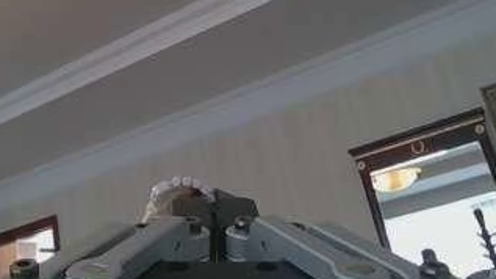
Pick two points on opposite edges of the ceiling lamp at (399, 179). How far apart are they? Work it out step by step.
True span ≈ 24.9 cm
Edge pixels: (372, 184), (418, 176)
Apparent span = √((418 − 372)² + (184 − 176)²) = 47 px
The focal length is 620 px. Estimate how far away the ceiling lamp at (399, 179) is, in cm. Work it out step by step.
Distance from the camera = focal length × true span / apparent span = 620 × 24.9 / 47 = 328.5 cm
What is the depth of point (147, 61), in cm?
340.0
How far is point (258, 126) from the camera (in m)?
3.962
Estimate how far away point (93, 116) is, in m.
4.049
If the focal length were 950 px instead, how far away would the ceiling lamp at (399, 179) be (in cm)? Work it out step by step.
Distance from the camera = focal length × true span / apparent span = 950 × 24.9 / 47 = 503.3 cm
